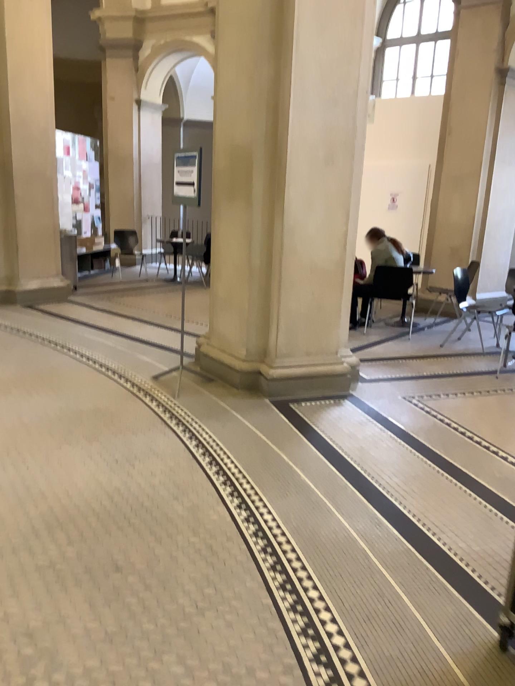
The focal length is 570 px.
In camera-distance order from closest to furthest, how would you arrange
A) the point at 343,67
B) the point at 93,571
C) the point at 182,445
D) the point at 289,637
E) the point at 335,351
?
the point at 289,637 < the point at 93,571 < the point at 182,445 < the point at 343,67 < the point at 335,351

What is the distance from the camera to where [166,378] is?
187 inches

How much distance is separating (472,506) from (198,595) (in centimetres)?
152

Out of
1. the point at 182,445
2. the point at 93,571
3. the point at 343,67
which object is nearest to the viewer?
the point at 93,571

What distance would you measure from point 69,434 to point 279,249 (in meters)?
2.00

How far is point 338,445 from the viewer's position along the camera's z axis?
365 centimetres

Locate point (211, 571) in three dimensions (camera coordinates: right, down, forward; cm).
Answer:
(-19, 95, 236)

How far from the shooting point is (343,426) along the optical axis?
396cm

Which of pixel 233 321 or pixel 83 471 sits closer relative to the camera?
pixel 83 471

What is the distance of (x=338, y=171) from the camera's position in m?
4.25

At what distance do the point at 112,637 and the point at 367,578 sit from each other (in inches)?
40.2

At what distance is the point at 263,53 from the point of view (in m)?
4.10

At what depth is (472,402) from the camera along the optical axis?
446cm

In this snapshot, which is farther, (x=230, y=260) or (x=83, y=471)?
(x=230, y=260)

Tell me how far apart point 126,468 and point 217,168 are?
2.54 m

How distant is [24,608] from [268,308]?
285cm

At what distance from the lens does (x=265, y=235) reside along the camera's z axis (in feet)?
14.4

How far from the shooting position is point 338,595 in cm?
225

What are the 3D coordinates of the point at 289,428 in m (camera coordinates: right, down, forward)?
(0.21, 0.60, 3.89)

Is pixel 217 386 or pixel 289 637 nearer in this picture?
pixel 289 637

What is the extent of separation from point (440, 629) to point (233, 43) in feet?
13.3

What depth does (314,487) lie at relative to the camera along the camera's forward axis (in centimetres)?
309

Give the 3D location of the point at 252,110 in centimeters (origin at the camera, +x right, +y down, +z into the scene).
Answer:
(-5, -171, 423)
